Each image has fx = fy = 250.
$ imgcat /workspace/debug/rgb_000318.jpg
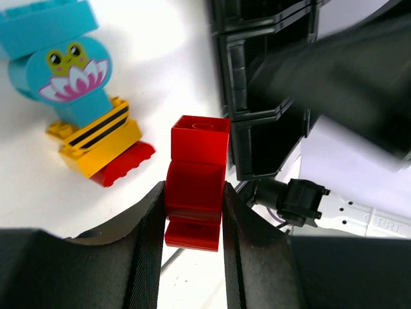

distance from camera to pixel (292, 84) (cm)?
11.6 cm.
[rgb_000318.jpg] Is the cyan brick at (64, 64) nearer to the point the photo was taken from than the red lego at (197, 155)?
No.
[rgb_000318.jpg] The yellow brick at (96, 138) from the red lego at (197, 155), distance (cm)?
10.4 cm.
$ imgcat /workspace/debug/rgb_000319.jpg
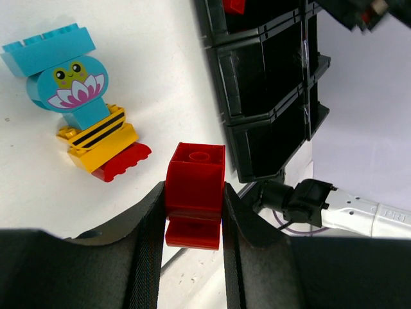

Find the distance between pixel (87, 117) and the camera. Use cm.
22.7 cm.
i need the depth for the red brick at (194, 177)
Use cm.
13.6 cm.
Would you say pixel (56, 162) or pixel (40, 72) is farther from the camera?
Pixel (56, 162).
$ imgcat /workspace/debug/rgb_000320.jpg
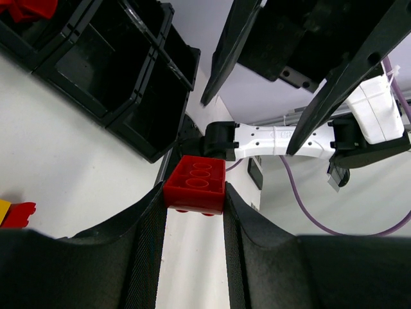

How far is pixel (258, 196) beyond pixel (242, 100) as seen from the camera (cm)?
20.7 cm.
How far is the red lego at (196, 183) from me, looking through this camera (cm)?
13.7 cm.
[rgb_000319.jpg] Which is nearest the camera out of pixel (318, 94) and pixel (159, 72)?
Pixel (159, 72).
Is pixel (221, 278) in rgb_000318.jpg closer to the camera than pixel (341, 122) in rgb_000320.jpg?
No.
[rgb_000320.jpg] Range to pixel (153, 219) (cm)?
10.4 cm.
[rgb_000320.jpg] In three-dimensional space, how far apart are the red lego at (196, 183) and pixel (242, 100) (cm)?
74.7 cm.
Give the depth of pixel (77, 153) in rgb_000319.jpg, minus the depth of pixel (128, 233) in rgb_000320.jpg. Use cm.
15.9 cm.
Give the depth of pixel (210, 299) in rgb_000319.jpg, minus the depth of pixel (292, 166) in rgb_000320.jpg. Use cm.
-69.9 cm.
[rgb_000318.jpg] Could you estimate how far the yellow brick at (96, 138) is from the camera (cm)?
19.8 cm.
